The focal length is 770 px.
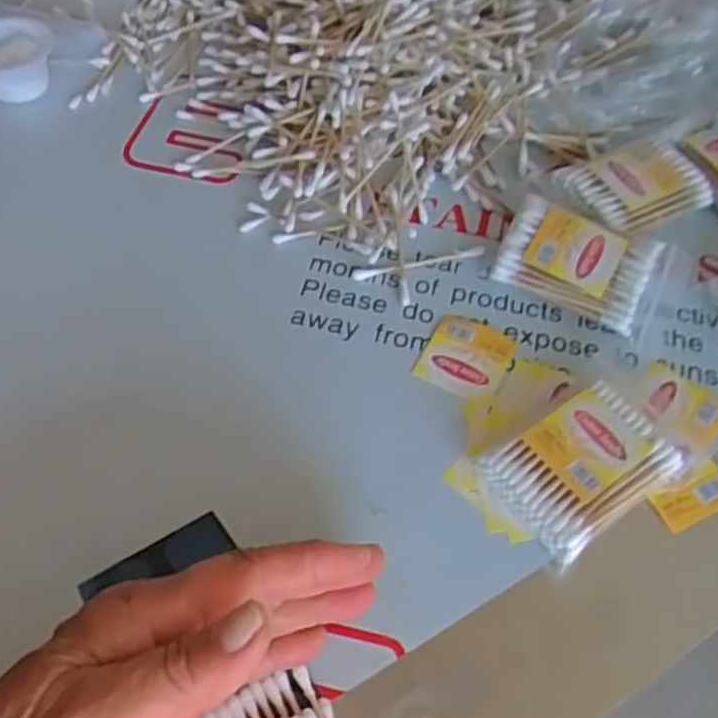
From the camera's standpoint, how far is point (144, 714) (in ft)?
0.69

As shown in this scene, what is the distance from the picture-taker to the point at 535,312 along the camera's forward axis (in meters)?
0.40

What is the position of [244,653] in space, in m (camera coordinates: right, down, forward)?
(-0.032, 0.083, 0.219)

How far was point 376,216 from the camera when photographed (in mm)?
426

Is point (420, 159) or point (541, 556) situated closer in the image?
point (541, 556)

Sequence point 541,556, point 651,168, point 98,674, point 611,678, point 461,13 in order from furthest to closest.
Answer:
point 461,13, point 651,168, point 541,556, point 611,678, point 98,674

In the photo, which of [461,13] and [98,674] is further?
[461,13]

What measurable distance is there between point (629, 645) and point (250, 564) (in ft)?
0.51

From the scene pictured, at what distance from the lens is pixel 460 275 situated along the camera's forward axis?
1.342 feet

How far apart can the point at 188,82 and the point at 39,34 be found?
0.302ft

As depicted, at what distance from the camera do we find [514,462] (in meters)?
0.33

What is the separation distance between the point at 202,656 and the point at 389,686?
0.321 ft

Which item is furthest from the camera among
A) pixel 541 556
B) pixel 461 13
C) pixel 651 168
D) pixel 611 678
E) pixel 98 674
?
pixel 461 13

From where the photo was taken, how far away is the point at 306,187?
0.41 metres

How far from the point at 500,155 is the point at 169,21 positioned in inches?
9.45

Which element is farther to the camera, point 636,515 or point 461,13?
point 461,13

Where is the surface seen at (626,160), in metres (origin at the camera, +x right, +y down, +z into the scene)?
(0.152, -0.113, 0.440)

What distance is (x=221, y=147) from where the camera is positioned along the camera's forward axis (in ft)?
1.48

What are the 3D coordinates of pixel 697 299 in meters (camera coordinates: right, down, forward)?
(0.177, -0.031, 0.404)

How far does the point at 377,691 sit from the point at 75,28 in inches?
16.64

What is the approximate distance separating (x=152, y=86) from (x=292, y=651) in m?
0.35

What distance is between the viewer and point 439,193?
0.44 metres

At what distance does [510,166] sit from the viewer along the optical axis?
1.482 feet
